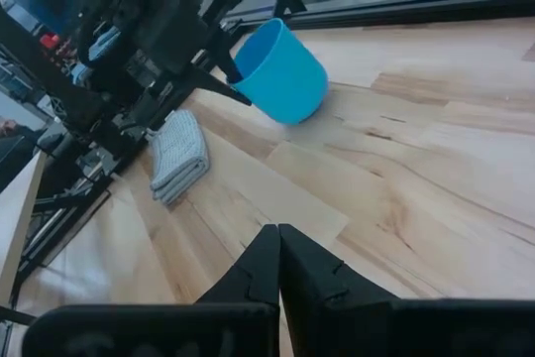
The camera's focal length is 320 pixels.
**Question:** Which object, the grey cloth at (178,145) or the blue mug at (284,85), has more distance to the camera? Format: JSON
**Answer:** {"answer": "grey cloth"}

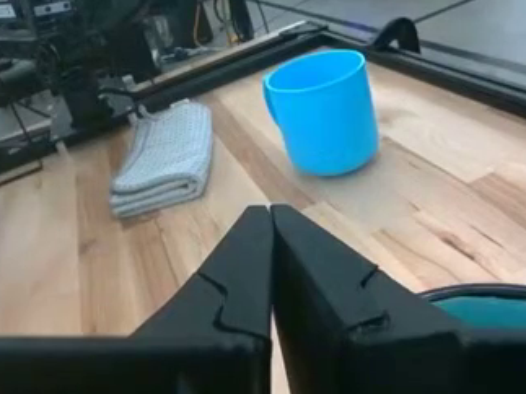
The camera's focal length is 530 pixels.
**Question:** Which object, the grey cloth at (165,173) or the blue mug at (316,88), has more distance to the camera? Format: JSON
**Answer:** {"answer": "grey cloth"}

